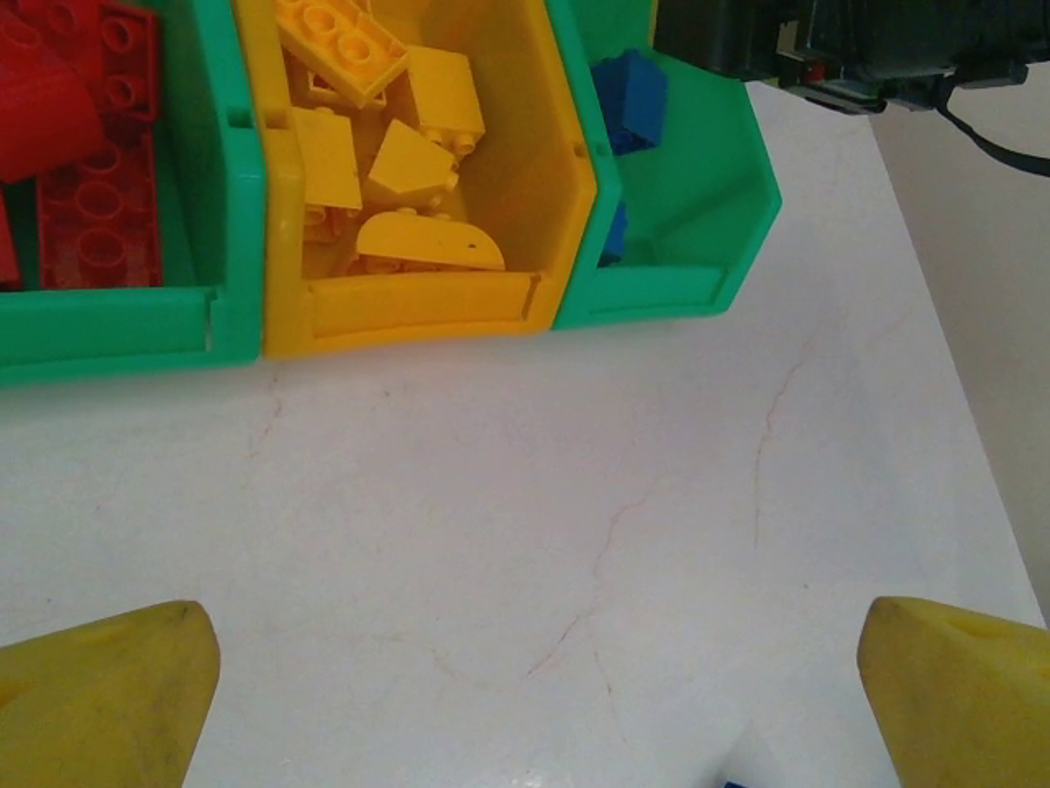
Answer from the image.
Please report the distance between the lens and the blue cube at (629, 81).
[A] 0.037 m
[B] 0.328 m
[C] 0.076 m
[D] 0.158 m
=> B
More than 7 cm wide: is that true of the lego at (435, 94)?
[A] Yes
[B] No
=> B
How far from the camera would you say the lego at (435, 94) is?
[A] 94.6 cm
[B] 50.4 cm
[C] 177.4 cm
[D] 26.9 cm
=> D
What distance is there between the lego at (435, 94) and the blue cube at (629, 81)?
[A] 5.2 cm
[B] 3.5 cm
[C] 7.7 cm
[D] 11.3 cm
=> D
